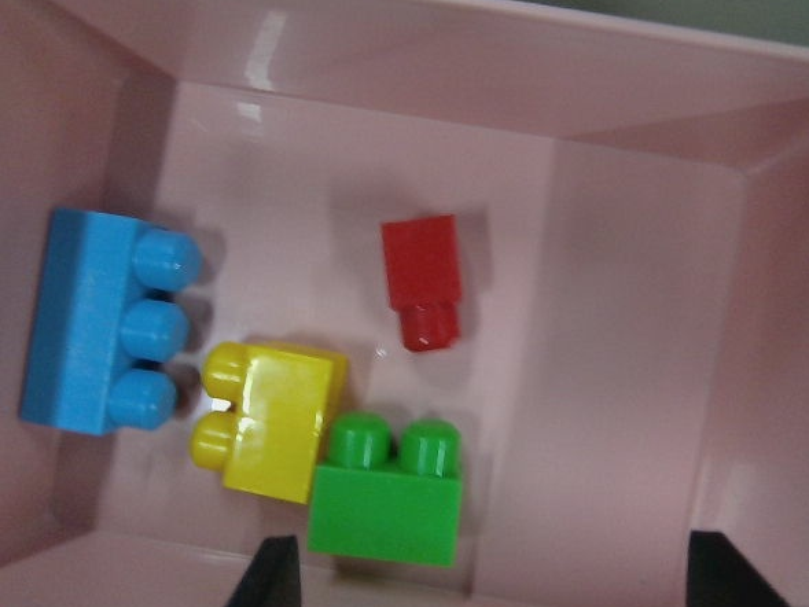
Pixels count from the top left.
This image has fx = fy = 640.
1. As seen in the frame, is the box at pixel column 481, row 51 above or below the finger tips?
above
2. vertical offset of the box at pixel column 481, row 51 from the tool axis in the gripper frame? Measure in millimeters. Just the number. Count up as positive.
144
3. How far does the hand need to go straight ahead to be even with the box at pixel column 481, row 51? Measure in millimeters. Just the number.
75
